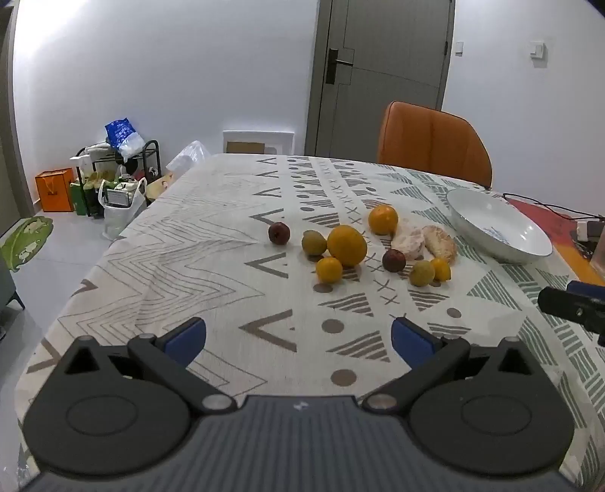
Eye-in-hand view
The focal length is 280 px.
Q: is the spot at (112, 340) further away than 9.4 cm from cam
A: Yes
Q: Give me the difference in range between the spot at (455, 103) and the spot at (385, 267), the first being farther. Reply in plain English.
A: The depth gap between the spot at (385, 267) and the farther spot at (455, 103) is 110 cm.
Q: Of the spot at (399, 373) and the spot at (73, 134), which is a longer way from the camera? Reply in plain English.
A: As for the spot at (399, 373) and the spot at (73, 134), the farther away is the spot at (73, 134).
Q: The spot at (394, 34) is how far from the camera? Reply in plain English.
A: Looking through the camera, the spot at (394, 34) is about 129 cm away.
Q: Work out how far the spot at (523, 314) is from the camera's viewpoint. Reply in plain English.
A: The estimated depth of the spot at (523, 314) from the camera is 24 cm.
